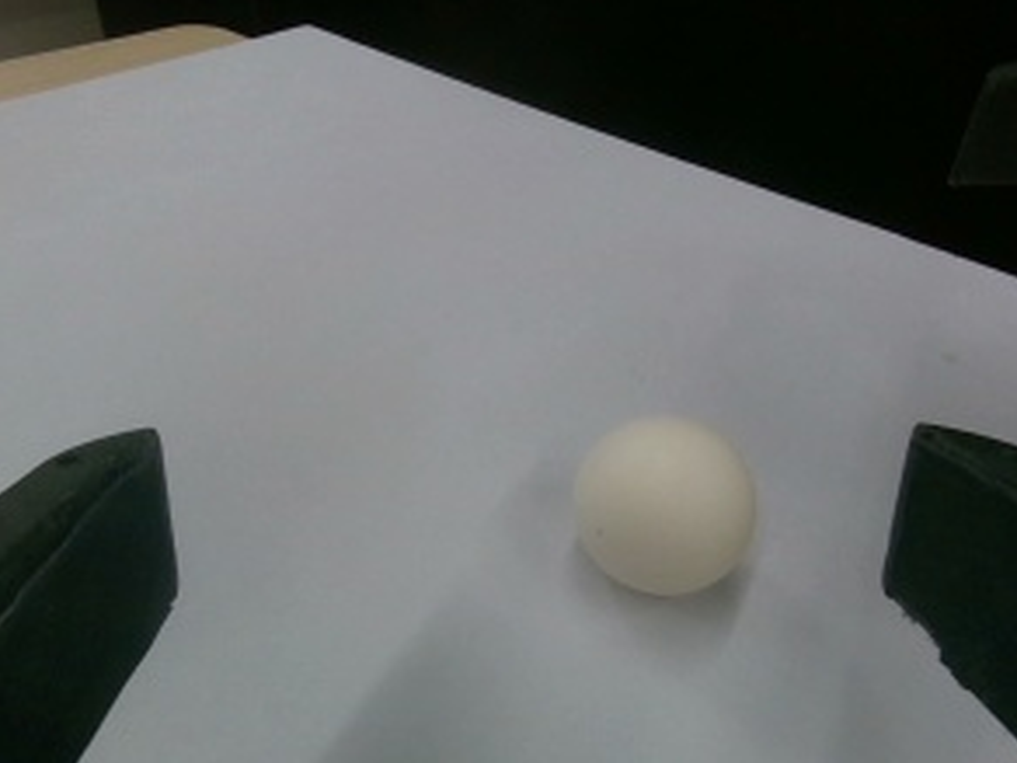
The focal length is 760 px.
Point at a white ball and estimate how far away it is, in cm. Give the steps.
Pixel: (666, 486)
Opposite edges: (579, 506), (754, 506)
Span in pixels = 754 - 579 = 175 px
Physical span: about 3.7 cm
Distance from the camera = focal length * physical span / span in pixels = 760 * 3.7 / 175 = 16.1 cm
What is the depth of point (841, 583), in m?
0.19
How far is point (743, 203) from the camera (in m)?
0.34
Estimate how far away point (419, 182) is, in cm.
31.8
